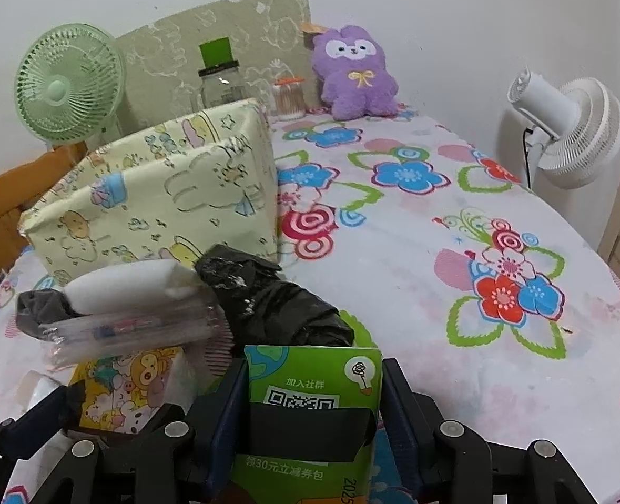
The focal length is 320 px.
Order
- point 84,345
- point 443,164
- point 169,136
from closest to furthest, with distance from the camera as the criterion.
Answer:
1. point 84,345
2. point 169,136
3. point 443,164

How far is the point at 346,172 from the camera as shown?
343 millimetres

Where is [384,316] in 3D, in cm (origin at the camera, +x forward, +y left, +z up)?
(18.2, -4.3, -3.7)

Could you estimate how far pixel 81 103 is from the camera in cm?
37.5

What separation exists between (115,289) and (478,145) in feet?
2.74

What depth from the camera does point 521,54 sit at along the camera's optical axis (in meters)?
0.57

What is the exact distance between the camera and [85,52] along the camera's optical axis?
0.33 meters

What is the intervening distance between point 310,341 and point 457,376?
7.7cm

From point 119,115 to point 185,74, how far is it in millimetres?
178

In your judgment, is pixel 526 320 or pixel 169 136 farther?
pixel 169 136

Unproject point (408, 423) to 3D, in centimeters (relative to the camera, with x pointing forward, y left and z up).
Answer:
(7.5, -2.6, -4.5)

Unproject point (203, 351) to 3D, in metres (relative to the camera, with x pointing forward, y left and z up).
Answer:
(0.179, 0.064, -0.058)

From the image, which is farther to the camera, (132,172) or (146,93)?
(146,93)

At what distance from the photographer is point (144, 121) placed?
0.61 metres

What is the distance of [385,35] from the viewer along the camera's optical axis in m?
0.56

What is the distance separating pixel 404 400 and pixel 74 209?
0.727 feet

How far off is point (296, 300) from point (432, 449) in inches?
4.39

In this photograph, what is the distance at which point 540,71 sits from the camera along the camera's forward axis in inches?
23.22

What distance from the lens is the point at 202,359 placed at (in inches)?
6.84

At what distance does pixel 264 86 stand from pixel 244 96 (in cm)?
13.1

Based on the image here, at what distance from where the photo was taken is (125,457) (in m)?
0.06

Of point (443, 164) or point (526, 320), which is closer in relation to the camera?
point (526, 320)

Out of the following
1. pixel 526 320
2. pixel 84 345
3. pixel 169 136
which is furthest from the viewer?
pixel 169 136
